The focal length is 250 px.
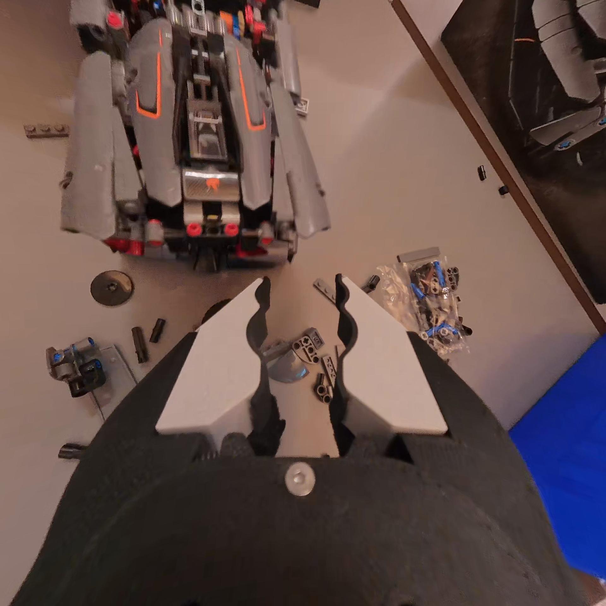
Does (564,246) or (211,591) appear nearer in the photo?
(211,591)

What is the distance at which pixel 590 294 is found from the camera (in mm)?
299

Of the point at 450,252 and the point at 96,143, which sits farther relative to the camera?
the point at 450,252

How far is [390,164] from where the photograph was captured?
25.9cm

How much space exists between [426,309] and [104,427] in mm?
229

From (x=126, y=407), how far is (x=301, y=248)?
172 mm

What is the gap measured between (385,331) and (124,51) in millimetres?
199

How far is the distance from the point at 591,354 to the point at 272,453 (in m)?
0.339

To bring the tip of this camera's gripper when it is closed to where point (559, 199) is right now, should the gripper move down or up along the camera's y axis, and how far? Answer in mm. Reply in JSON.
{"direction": "up", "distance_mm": 103}

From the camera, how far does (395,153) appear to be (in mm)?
264

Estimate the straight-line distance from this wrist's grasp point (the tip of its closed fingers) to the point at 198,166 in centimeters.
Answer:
7.8

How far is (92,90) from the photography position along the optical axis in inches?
4.69

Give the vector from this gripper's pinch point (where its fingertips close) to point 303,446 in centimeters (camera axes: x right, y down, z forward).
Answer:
(0.0, 11.8, 3.1)

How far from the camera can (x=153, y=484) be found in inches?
1.92

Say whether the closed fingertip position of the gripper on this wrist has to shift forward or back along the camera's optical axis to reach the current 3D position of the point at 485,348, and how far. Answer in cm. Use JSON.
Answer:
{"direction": "forward", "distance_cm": 9.1}

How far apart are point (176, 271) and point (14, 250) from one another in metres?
0.095

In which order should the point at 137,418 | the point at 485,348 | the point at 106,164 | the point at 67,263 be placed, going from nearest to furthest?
the point at 137,418 < the point at 106,164 < the point at 67,263 < the point at 485,348

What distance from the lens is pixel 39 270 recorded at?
16.3 centimetres

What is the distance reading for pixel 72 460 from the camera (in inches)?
5.83

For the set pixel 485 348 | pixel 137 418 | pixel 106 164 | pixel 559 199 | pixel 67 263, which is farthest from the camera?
pixel 559 199

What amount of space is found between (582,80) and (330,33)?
0.249 metres

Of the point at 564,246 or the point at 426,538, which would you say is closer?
the point at 426,538

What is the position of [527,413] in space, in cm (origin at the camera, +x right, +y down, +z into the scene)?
(20.9, 10.3, 23.7)

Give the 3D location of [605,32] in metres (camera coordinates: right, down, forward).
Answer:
(0.259, -0.231, 0.217)

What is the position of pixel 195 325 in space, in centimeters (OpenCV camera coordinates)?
(-7.7, 1.6, 18.1)

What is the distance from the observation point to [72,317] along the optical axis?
0.533 ft

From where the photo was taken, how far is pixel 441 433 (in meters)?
0.062
